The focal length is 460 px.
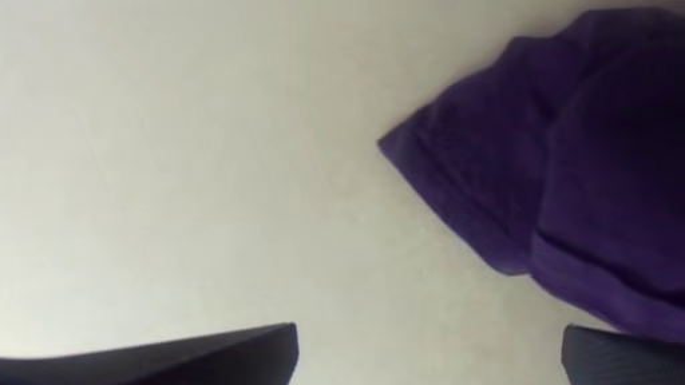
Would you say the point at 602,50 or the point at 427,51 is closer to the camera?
the point at 602,50

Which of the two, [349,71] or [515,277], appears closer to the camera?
[515,277]

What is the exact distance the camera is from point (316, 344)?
19.7 centimetres

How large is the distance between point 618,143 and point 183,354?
0.527 feet

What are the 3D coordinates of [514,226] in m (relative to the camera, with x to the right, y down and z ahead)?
(0.074, 0.015, 0.190)

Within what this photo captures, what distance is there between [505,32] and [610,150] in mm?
100

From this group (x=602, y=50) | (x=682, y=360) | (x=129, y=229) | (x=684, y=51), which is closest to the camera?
(x=682, y=360)

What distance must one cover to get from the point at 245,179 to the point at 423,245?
90mm

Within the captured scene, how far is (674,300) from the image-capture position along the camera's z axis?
130 millimetres

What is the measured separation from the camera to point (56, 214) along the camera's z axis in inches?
9.09

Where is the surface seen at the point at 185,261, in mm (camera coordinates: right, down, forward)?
(-77, 32, 214)

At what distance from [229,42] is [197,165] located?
0.07 meters

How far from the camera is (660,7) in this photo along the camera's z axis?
21.9cm

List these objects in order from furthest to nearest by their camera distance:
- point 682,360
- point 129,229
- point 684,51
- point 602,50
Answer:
point 129,229, point 602,50, point 684,51, point 682,360

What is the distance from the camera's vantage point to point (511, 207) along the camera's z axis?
0.631 ft

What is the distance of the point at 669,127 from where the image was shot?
0.488ft

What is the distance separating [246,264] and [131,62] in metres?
0.14

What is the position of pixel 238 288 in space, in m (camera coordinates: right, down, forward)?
(-0.049, 0.043, 0.208)

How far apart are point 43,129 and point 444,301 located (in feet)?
0.85

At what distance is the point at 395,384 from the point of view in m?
0.19

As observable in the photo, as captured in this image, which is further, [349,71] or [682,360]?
[349,71]

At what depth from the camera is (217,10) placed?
0.25 meters

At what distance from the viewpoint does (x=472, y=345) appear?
0.617 ft
